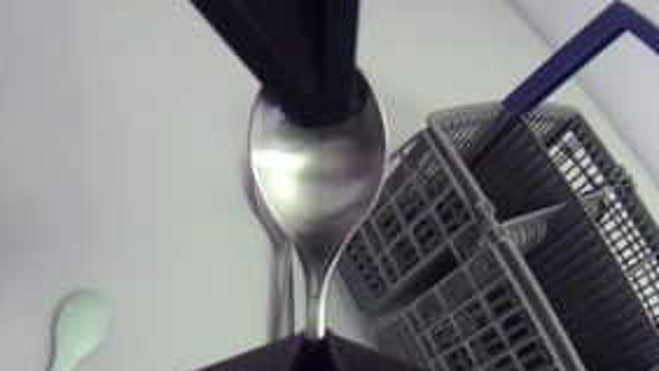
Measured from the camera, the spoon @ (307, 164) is 110mm away.
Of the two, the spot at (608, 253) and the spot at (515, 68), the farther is the spot at (515, 68).
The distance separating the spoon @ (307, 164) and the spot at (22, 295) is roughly 193mm.
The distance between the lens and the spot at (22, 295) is 225mm.
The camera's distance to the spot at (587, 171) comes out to 322mm.
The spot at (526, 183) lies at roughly 278mm from the camera.
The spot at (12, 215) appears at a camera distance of 245mm.
